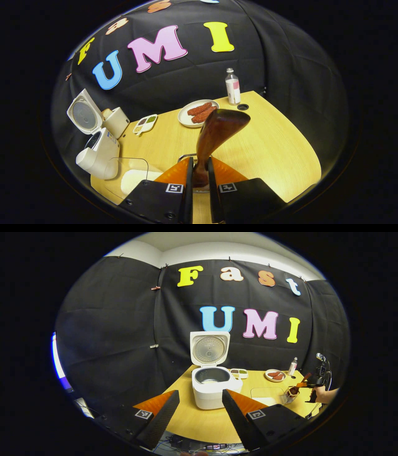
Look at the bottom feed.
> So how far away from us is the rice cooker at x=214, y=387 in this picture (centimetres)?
approx. 38.2 cm
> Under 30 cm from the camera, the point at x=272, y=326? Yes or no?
no
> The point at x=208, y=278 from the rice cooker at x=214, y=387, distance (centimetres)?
approx. 104.9 cm
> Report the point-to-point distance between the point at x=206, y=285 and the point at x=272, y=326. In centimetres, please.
approx. 77.1 cm
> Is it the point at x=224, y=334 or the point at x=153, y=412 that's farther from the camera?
the point at x=224, y=334
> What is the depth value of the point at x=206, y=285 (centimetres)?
approx. 80.1 cm
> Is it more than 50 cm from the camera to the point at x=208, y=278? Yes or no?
yes
